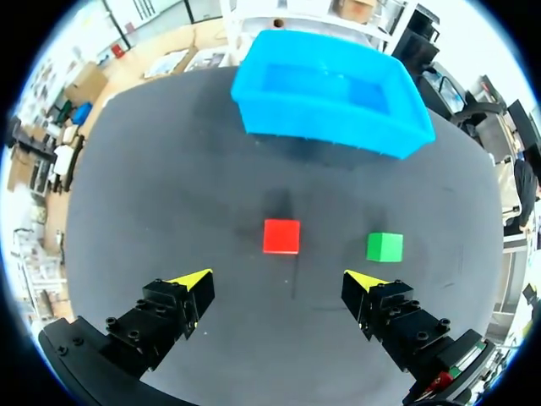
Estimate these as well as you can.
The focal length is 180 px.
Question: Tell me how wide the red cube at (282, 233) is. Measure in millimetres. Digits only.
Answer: 31

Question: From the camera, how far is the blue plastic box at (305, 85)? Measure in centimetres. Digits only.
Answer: 22.0

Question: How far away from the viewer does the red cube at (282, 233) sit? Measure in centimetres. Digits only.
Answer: 15.4

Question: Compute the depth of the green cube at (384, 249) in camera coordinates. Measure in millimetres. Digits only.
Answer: 153

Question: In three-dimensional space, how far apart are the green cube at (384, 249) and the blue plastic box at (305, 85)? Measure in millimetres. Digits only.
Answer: 244

